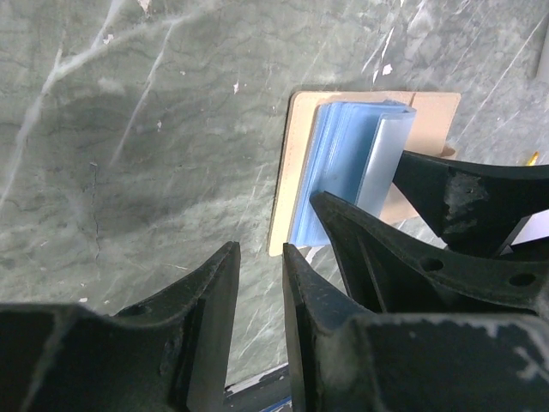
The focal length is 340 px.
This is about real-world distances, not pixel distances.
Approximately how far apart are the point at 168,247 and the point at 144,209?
1.08 inches

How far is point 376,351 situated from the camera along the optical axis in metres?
0.031

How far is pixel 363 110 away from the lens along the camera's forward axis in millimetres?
181

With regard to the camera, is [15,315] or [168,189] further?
[168,189]

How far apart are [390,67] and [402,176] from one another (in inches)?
2.74

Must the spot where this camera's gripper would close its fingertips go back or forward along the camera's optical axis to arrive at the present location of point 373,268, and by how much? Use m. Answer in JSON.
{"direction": "forward", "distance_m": 0.020}

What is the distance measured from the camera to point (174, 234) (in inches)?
6.66

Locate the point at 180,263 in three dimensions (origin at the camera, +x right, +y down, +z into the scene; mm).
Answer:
(-50, 29, 180)

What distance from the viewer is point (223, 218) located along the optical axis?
0.183 metres

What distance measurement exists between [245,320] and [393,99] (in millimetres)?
181

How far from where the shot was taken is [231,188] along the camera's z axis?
6.95 inches

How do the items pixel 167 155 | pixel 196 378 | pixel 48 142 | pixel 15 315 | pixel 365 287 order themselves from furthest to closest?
1. pixel 365 287
2. pixel 167 155
3. pixel 48 142
4. pixel 196 378
5. pixel 15 315

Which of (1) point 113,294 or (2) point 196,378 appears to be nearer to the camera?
(2) point 196,378

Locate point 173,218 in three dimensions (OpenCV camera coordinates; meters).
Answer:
(-0.049, 0.005, 0.164)

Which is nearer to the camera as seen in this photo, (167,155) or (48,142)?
(48,142)

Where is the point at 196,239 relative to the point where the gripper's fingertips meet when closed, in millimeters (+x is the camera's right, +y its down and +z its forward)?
(-42, -2, 29)

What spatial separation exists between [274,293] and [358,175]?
106 millimetres

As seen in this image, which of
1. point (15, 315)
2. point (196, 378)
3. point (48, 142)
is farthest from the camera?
point (48, 142)

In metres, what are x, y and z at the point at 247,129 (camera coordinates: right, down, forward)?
(-0.013, -0.039, 0.165)

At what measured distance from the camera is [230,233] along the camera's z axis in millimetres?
191

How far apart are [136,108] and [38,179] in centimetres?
4.4

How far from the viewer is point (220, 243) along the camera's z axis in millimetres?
190

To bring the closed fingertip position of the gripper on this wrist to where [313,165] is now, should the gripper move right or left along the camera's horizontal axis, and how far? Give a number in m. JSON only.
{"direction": "right", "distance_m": 0.021}

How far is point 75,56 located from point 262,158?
0.095 metres

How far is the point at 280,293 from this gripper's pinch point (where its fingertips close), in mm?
112

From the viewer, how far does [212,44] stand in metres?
0.136

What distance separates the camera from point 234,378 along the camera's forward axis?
10.60 inches
